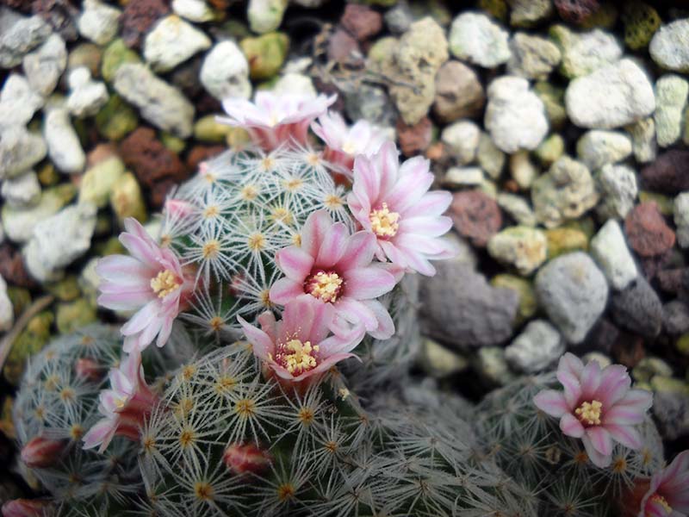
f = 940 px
**camera to the pink flower bud at column 245, row 458 distance pls
Report lengths in centimetres. Reply in plain English.**
I'd say 10.7 centimetres.

**dist the open flower bloom at column 400, row 209 to the flower center at column 296, row 356, in centimetres? Reply in plain English.**
2.5 centimetres or so.

**Which has the larger depth value, the open flower bloom at column 400, row 209 or the red lava rock at column 151, row 158? Reply in plain English.**
That's the red lava rock.

**What's the distance to the pink flower at column 144, row 288 from the camera position, in centimetres? Reply in plain English.**
Roughly 11.9 centimetres.

**Tell me the distance from the viewpoint to the white gravel stone at column 610, row 96. Report lengths in centimetres. Reply in plain English.**
Roughly 13.6 centimetres.

**Of the two, the flower center at column 296, row 356 and the spot at pixel column 575, row 41, which is closest to the camera? Reply in plain English.**
The flower center at column 296, row 356, by the look of it.

